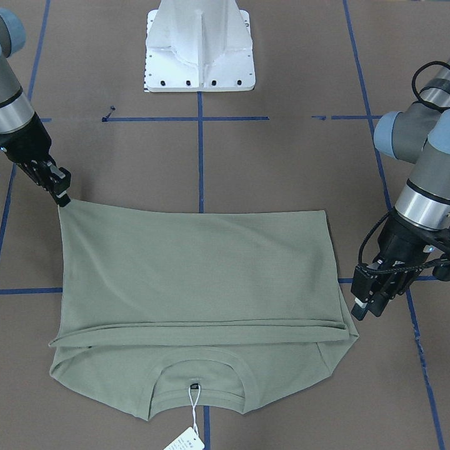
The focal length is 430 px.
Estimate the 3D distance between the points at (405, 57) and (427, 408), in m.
0.848
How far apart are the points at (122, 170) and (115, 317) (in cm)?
32.2
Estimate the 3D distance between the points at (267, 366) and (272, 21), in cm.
87.1
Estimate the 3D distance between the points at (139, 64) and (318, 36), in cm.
46.9
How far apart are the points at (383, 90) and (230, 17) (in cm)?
41.1
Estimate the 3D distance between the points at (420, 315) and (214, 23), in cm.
74.4
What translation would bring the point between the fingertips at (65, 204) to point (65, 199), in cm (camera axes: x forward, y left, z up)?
-1.9, -0.8, 0.8
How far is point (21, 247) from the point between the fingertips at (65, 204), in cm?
13.2
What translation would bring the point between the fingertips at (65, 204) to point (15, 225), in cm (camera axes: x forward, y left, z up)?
5.3, 12.1, -3.9
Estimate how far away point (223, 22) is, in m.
0.981
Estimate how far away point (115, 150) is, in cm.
95.7
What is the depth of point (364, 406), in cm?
75.2
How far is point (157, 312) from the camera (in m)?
0.794
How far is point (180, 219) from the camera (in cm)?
87.7
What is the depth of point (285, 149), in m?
0.973
